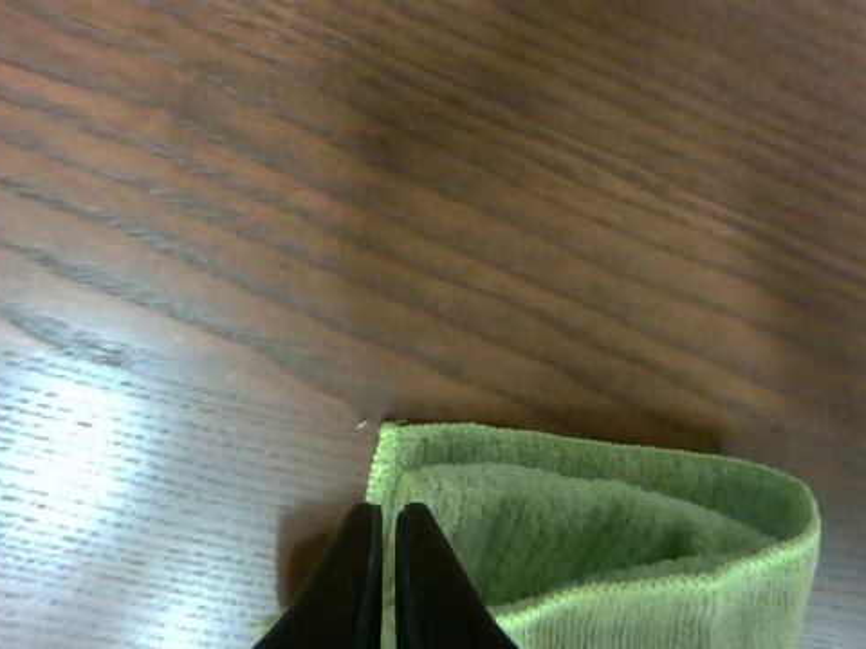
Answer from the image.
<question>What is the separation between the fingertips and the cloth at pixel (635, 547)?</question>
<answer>~118 millimeters</answer>
